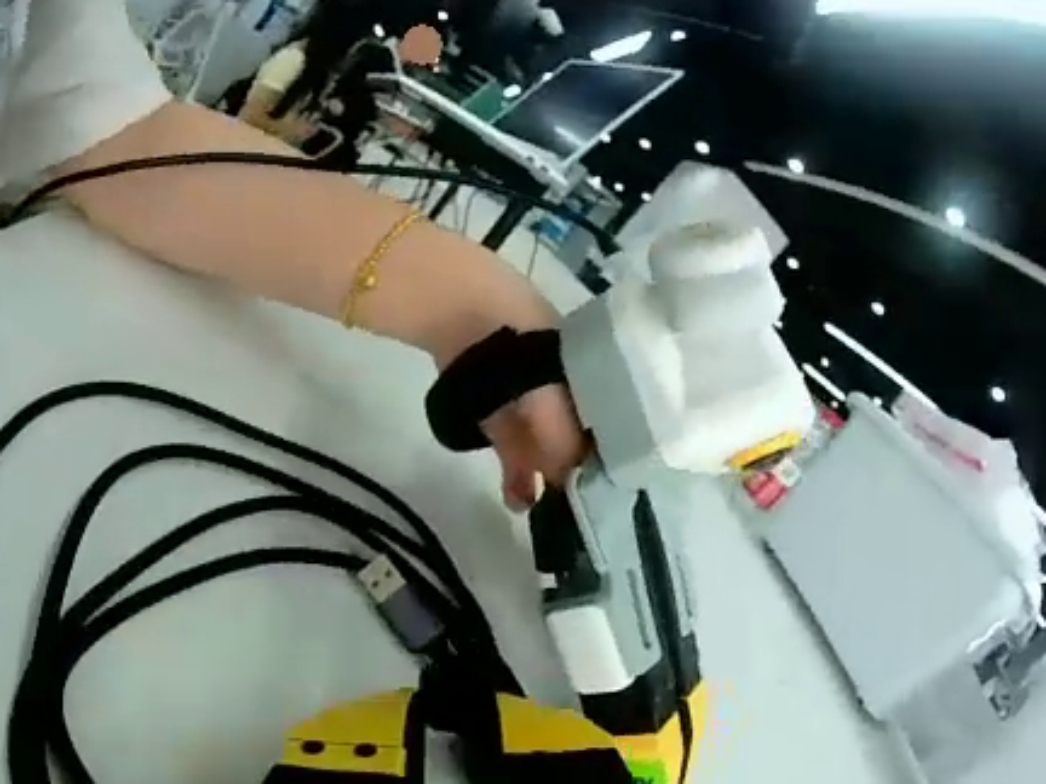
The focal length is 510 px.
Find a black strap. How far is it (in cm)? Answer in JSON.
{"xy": [495, 373], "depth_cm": 17.2}
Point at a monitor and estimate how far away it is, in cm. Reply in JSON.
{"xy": [587, 98], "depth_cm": 63.9}
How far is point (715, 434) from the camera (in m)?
0.131
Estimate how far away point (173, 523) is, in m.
0.128
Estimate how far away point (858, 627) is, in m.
0.479
